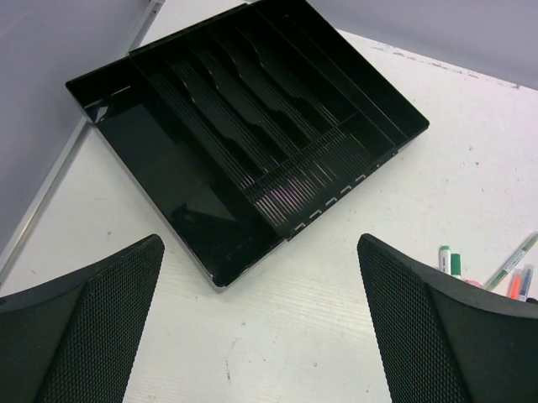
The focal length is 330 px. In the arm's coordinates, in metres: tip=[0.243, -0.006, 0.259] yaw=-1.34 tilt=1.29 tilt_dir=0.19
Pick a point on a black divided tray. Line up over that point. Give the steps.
Black divided tray: at (249, 117)
Where the gripper would land: (234, 320)
Offset right in the picture ~ 0.006 m
Offset up in the picture ~ 0.274 m
Picture right, in the arm's axes = (cos(yaw), sin(yaw)) = (cos(-1.34), sin(-1.34)) = (0.229, -0.973)
Picture up, in the arm's axes = (-sin(yaw), cos(yaw)) = (0.973, 0.229)
Move = offset right * picture right + offset up * picture up = 0.006 * (0.229, -0.973) + 0.274 * (0.973, 0.229) = (0.268, 0.057) m
Target = tip + move = (0.243, -0.006) + (0.268, 0.057) = (0.511, 0.051) m
Length of the move = sqrt(0.268**2 + 0.057**2) = 0.274 m
Lined up already (within 0.02 m)? 0.274 >= 0.02, so no
